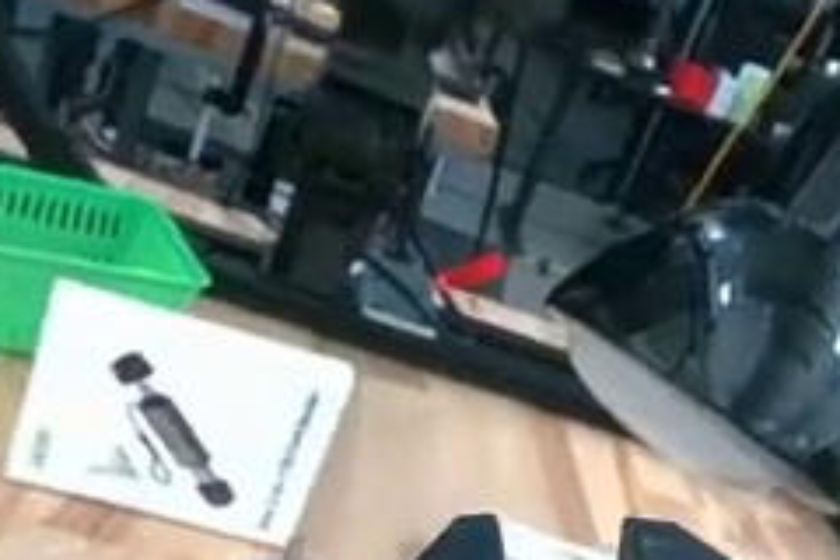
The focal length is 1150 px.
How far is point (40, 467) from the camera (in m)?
0.45
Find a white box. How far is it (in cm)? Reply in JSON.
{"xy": [180, 411], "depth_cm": 44.1}
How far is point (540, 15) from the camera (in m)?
0.41
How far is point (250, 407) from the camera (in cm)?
44.4
